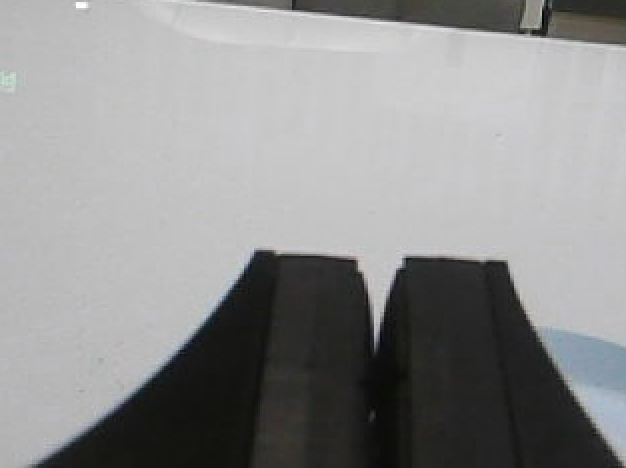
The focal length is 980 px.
The distance between the lens and point 255,379 is 92 millimetres.
The distance between the lens and point 395,55 is 813 millimetres.
The distance between the lens and point 133,451 is 81 millimetres.
